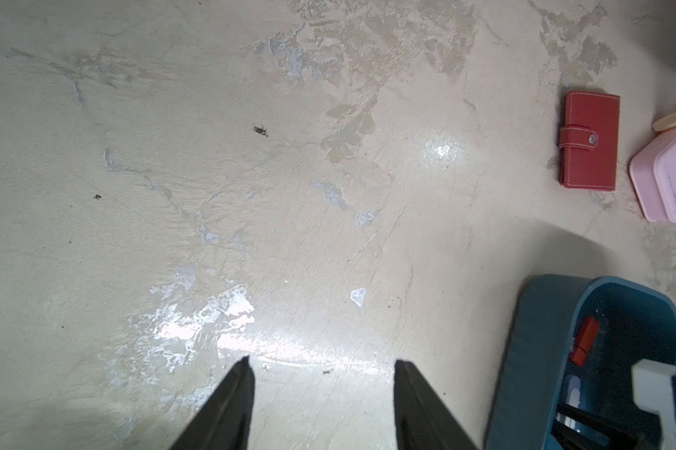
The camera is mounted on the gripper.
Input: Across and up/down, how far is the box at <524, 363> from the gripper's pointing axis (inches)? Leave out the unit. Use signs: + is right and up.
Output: +7.9, -6.9
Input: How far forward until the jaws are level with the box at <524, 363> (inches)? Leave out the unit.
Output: 5.4
